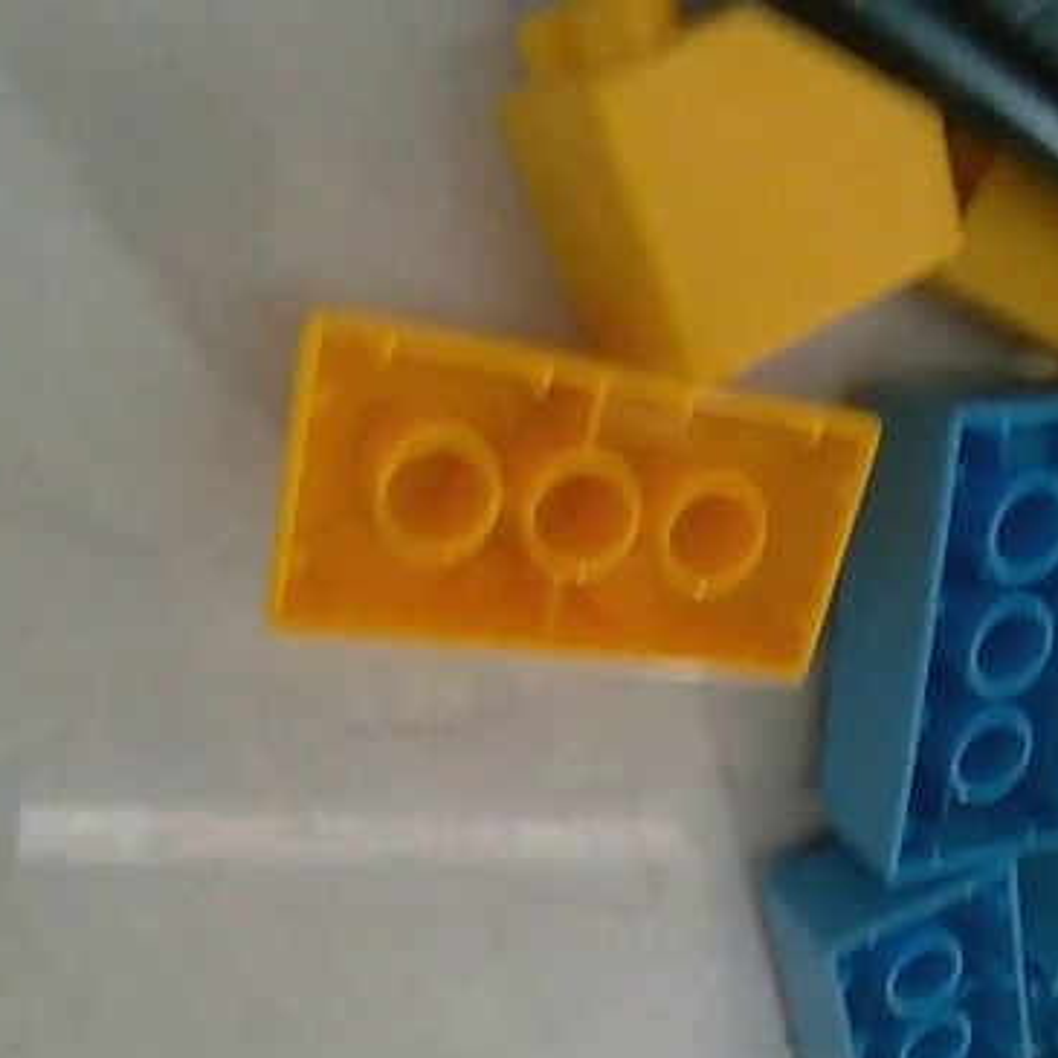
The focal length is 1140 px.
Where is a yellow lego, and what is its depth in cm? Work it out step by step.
Position in the image: (491, 494)
Opposite edges: (553, 650), (594, 363)
Size in pixels = √((594 − 553)² + (650 − 363)²) = 290 px
Real size ≈ 3.1 cm
Distance = focal length × real size ÷ size in pixels = 1140 × 3.1 ÷ 290 = 12.2 cm
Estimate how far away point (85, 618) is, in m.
0.13
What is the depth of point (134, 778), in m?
0.14
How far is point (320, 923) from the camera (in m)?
0.16
